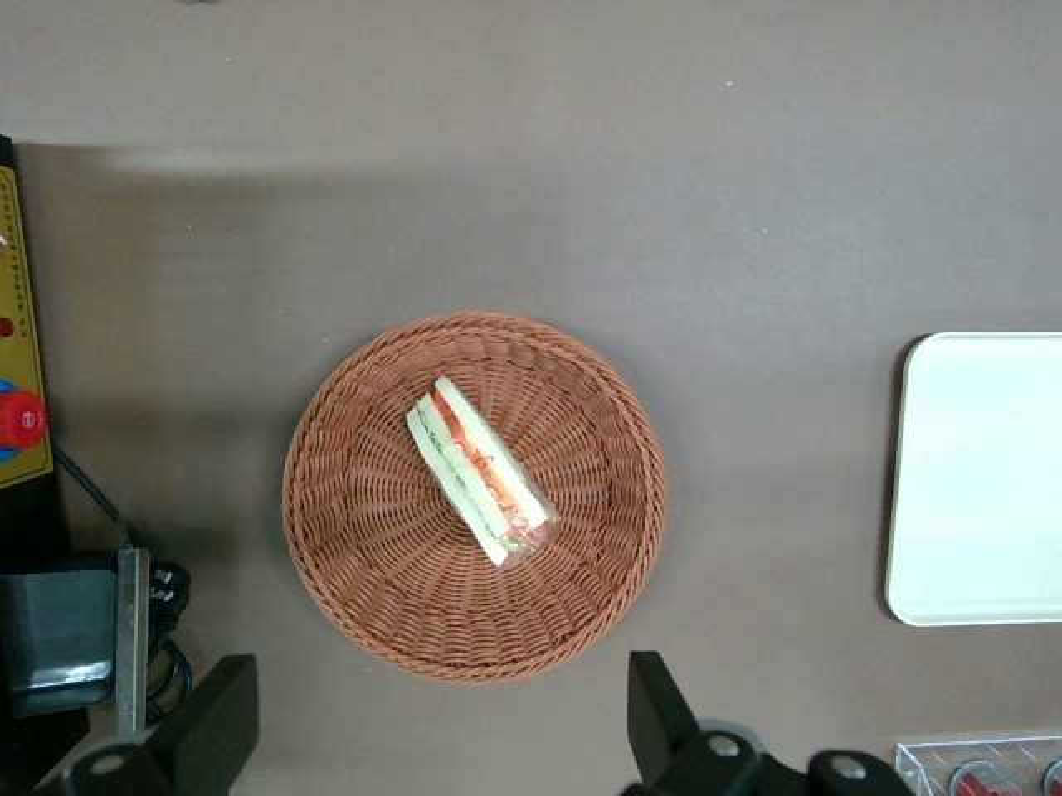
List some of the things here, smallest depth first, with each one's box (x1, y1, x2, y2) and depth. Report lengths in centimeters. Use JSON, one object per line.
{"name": "wrapped sandwich", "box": [407, 376, 558, 567], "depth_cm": 44.6}
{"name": "yellow control box", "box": [0, 166, 53, 489], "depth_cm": 47.4}
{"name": "brown wicker basket", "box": [284, 312, 665, 682], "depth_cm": 53.2}
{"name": "white tray", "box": [886, 333, 1062, 625], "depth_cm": 57.5}

